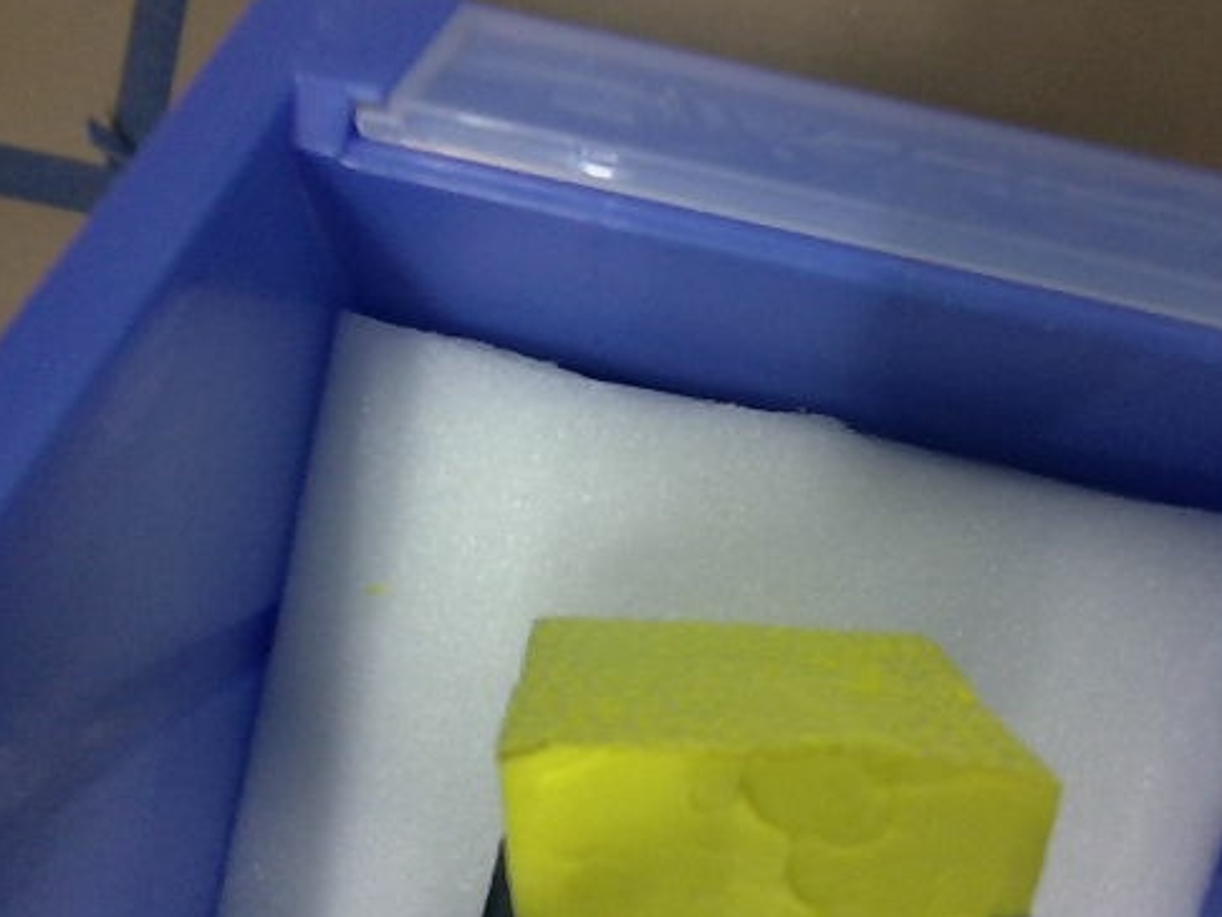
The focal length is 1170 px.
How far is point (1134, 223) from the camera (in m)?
0.170
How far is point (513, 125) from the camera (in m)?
0.161
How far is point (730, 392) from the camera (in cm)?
20.3
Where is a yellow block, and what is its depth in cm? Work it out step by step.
Location: (778, 857)
Endpoints: (506, 848), (1049, 848)
Size in the image = 1049 - 506 = 543 px
Real size ≈ 5.9 cm
Depth = focal length × real size / size in the image = 1170 × 5.9 / 543 = 12.7 cm
